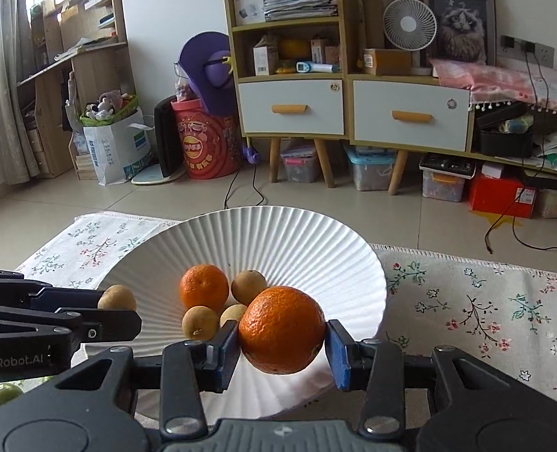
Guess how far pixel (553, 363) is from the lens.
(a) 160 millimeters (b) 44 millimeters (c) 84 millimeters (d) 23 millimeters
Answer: a
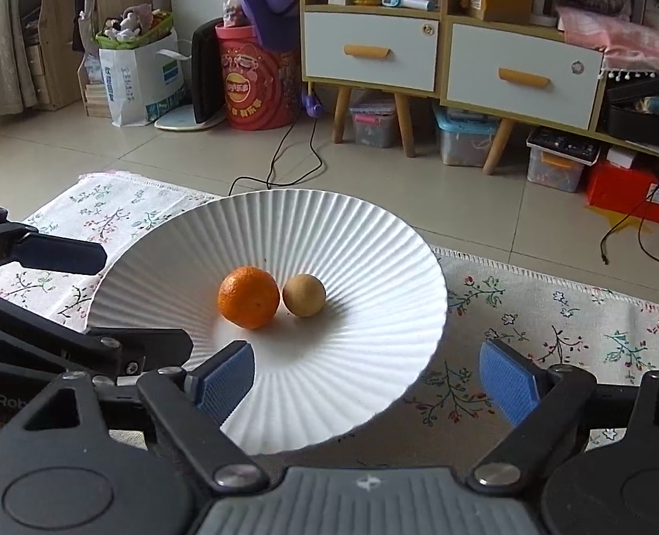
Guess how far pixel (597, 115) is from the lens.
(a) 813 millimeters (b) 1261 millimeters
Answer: a
